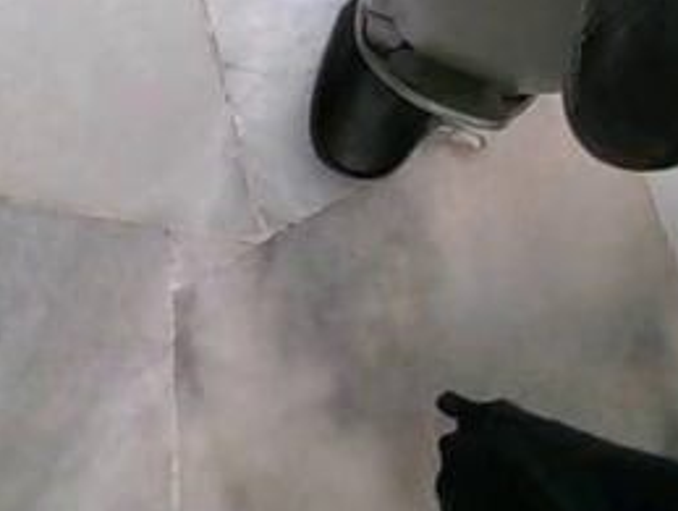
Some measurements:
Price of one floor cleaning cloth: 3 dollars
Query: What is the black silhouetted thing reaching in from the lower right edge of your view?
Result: Something like a gripper finger
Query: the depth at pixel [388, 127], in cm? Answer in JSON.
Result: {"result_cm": 55.7}
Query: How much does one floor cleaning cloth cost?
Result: One floor cleaning cloth costs 3 dollars.
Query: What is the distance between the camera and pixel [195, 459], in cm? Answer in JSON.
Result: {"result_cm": 59.3}
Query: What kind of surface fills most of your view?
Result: A pale stone-like tiled floor
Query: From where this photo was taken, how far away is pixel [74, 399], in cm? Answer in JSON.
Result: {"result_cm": 58.9}
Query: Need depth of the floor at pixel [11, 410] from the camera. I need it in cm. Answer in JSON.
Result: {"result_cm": 58.6}
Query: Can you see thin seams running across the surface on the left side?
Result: Yes, thin seams are visible.
